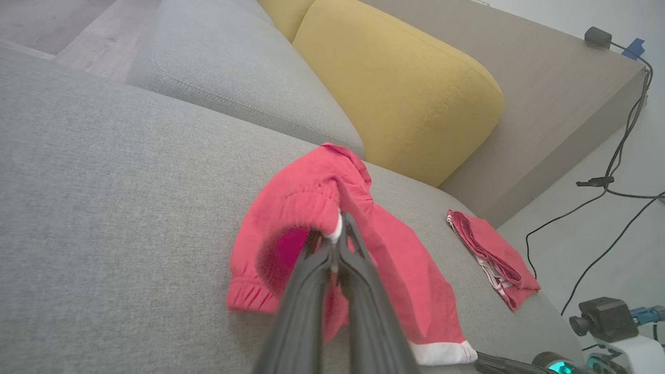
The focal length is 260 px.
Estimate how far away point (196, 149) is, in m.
0.259
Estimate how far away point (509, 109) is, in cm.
79.6
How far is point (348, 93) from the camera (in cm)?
92.7
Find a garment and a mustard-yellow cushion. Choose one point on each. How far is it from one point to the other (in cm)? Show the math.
Garment: pixel (511, 278), depth ≈ 40.5 cm
Mustard-yellow cushion: pixel (416, 94), depth ≈ 69.4 cm
Gap across the image ≈ 42.1 cm
Depth gap = 69.4 − 40.5 = 28.9 cm
Total distance = √(gap across the image² + depth gap²) = √(42.1² + 28.9²) = 51.1 cm
